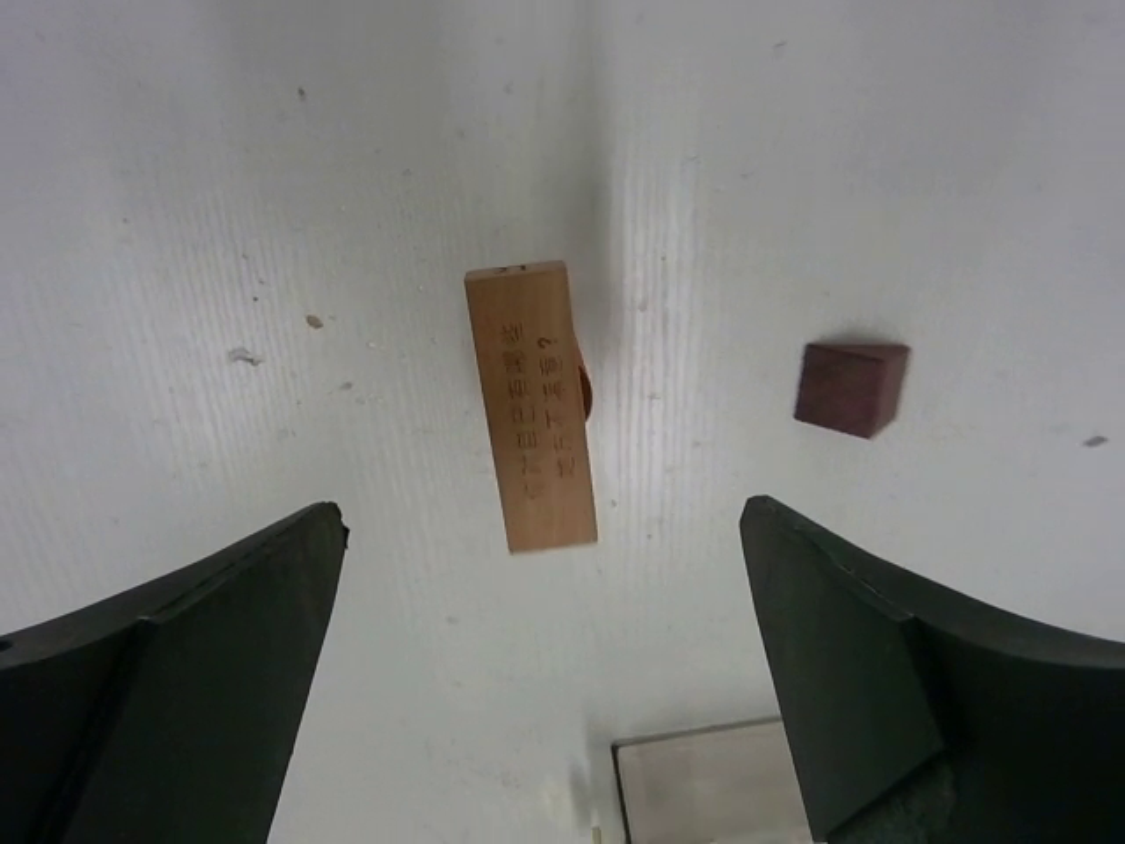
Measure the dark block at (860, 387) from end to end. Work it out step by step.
Real span ≈ 3.5 cm
Edges: (802, 378), (899, 394)
Span in the image = √((899 - 802)² + (394 - 378)²) = 98 px
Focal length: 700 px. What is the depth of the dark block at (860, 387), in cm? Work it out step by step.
Distance = focal length × real span / span in the image = 700 × 3.5 / 98 = 25.0 cm
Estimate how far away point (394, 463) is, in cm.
25.5
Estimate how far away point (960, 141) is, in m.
0.228
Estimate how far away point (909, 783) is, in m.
0.078
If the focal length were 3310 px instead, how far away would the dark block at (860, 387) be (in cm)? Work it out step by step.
Distance = focal length × real span / span in the image = 3310 × 3.5 / 98 = 118.2 cm
